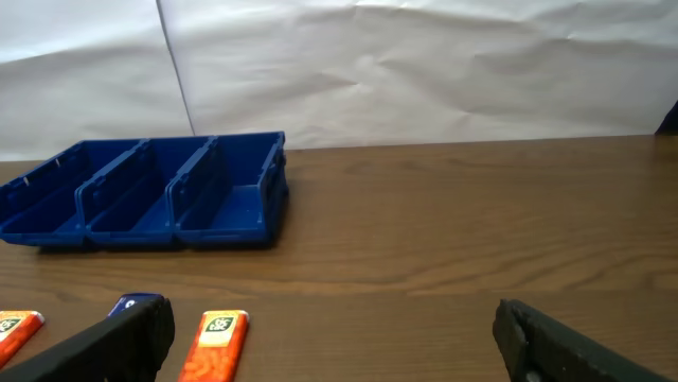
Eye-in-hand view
> How much more must the gripper move forward for its fingers to be level with the orange box at (216,342), in meters?
0.105
> Sideways distance, fingertips to the orange box at (216,342), in meters?
left by 0.095
> Would you say the tray at (147,191) is less than 0.2 meters from the gripper's fingertips?
No
> Check the wrist cam and decide if the hand goes up or down to aim at the orange box at (216,342).
down
